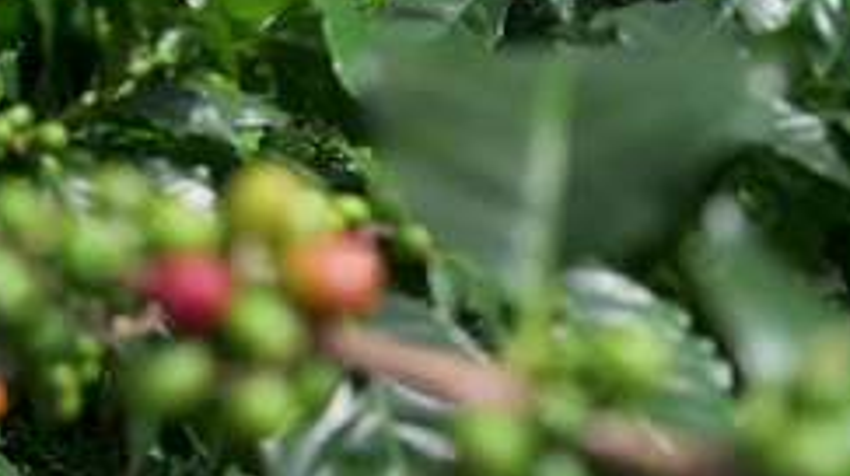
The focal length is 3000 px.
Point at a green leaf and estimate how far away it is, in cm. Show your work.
Location: (557, 145)
Endpoints: (379, 155), (767, 131)
Span in the image = sqrt((767 - 379)^2 + (155 - 131)^2) = 389 px
Real span ≈ 5.4 cm
Distance = focal length * real span / span in the image = 3000 * 5.4 / 389 = 41.6 cm
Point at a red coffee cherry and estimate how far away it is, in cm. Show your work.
Location: (334, 274)
Endpoints: (281, 271), (386, 274)
Span in the image = sqrt((386 - 281)^2 + (274 - 271)^2) = 105 px
Real span ≈ 1.4 cm
Distance = focal length * real span / span in the image = 3000 * 1.4 / 105 = 40.0 cm
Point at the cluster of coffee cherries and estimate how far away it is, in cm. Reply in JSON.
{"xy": [183, 288], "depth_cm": 40.1}
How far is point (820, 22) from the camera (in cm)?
61.9
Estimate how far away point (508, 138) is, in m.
0.415
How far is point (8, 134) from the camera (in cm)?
56.1
